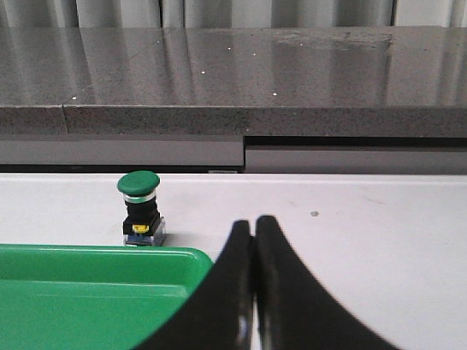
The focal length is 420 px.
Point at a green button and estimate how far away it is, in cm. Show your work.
Position in the image: (139, 182)
Edges: (118, 183), (159, 183)
Size in the image = 159 - 118 = 41 px
Physical size ≈ 3.7 cm
Depth = focal length × physical size / size in the image = 420 × 3.7 / 41 = 37.9 cm
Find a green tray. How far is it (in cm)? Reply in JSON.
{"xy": [80, 298], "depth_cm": 36.1}
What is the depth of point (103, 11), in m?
1.008
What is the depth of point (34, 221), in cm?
46.9
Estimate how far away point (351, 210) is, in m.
0.478
